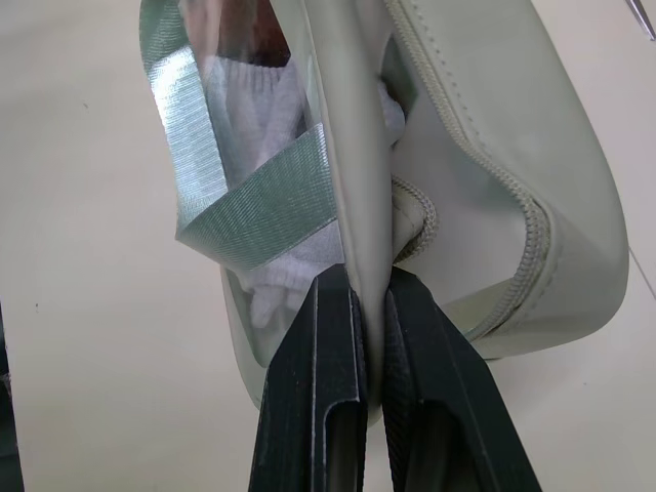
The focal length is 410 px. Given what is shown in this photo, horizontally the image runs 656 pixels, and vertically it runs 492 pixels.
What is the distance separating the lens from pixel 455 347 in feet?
0.21

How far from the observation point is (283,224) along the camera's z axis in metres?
0.10

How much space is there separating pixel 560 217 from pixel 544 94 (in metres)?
0.03

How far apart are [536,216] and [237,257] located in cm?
8.3

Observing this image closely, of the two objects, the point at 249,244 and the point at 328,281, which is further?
the point at 249,244

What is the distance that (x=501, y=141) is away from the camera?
81 mm

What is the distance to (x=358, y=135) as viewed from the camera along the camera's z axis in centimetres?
7.7

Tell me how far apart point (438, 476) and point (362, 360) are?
22 millimetres

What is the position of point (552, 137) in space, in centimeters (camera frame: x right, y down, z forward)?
(4.9, -2.3, 8.6)

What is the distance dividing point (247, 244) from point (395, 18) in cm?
6.9

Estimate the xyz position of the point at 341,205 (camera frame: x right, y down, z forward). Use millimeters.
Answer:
(4, -8, 77)

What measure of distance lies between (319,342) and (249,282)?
7.4 centimetres

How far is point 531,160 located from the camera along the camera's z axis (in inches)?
3.19

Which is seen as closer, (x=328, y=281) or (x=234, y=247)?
(x=328, y=281)

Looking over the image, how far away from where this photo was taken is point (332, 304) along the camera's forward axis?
0.07 m

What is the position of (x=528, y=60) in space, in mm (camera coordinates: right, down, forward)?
(47, -42, 92)

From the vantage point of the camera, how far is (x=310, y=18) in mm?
80

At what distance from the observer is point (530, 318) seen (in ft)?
0.27

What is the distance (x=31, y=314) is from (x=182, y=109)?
135 millimetres

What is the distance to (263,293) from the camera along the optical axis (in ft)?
0.44
